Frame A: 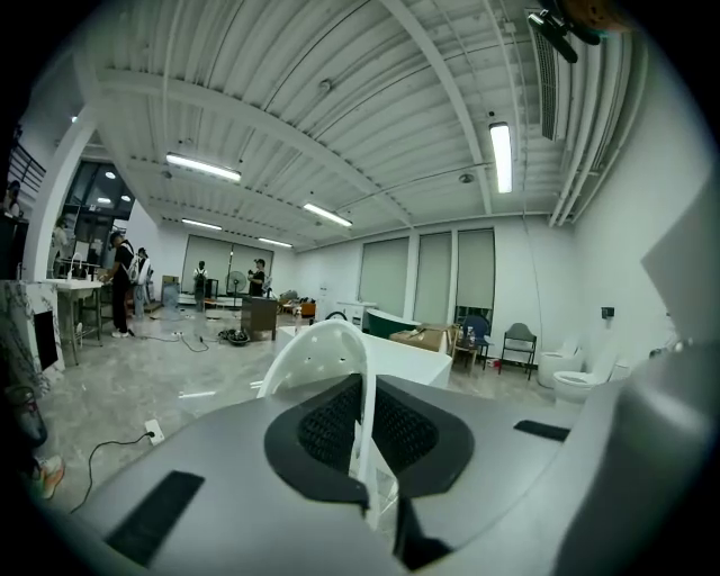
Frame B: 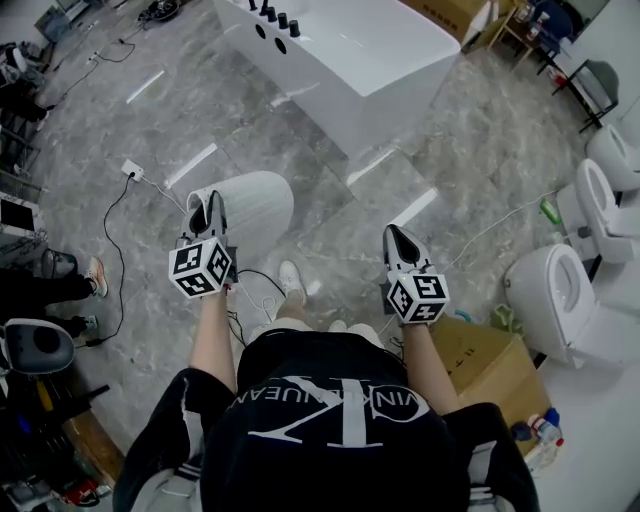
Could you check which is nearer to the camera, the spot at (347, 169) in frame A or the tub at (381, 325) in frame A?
the spot at (347, 169) in frame A

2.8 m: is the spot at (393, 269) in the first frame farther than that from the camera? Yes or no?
yes

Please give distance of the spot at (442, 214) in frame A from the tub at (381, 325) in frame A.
2.76 m

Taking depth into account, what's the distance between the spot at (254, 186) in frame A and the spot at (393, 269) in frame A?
3.73 m

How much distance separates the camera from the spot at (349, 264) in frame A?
5.34 m

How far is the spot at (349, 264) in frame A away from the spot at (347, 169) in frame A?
3.25 m

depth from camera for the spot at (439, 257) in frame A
3.64 m

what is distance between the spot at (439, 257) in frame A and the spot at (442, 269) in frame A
0.30 m

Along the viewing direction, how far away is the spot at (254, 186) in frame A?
2.80 m

